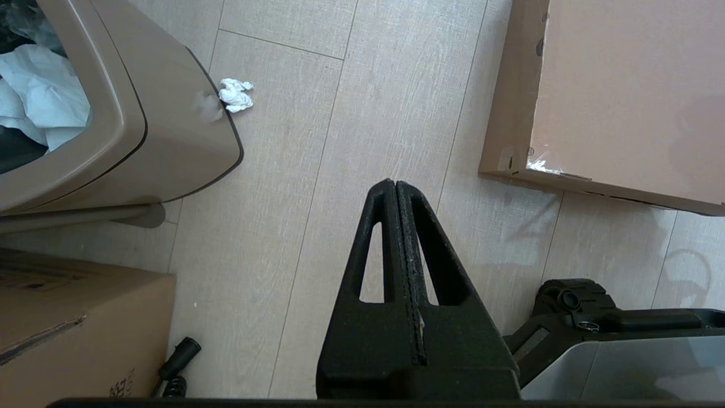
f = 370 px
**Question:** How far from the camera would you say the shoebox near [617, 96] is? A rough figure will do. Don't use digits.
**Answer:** four hundred seventy-two millimetres

